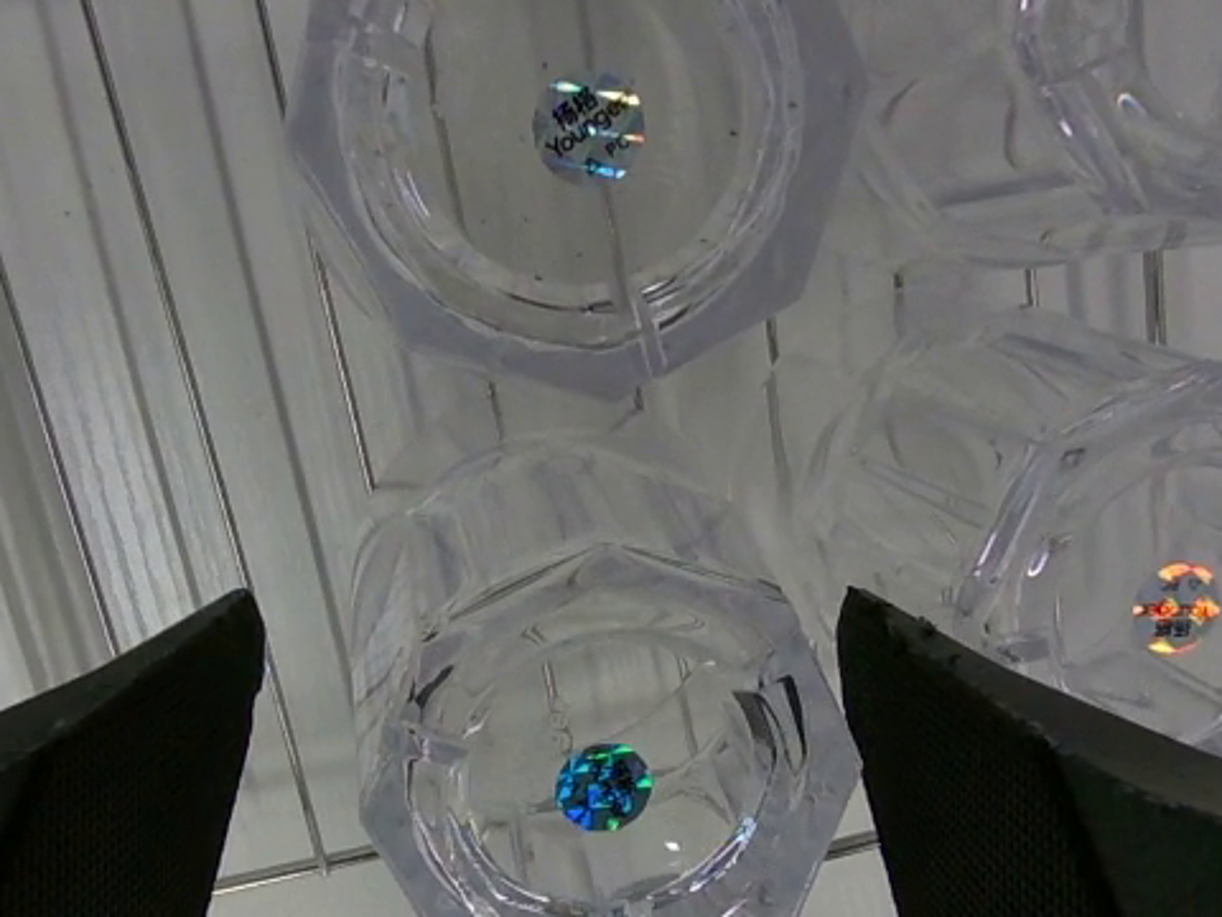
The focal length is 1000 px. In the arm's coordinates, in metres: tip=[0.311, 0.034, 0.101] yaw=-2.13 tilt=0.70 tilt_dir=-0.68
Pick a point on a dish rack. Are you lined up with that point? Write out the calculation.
Dish rack: at (67, 390)
Spot straight below the gripper: (545, 615)
Error right in the picture ~ -0.099 m
Error up in the picture ~ 0.028 m
Picture right, in the arm's axes = (cos(yaw), sin(yaw)) = (cos(-2.13), sin(-2.13)) = (-0.531, -0.848)
Picture up, in the arm's axes = (-sin(yaw), cos(yaw)) = (0.848, -0.531)
Move = error right * picture right + error up * picture up = -0.099 * (-0.531, -0.848) + 0.028 * (0.848, -0.531) = (0.076, 0.069) m
Goal = tip + move = (0.311, 0.034) + (0.076, 0.069) = (0.387, 0.103) m
Distance to move = sqrt(0.076**2 + 0.069**2) = 0.103 m
Lined up (within 0.02 m)? 0.103 >= 0.02, so no
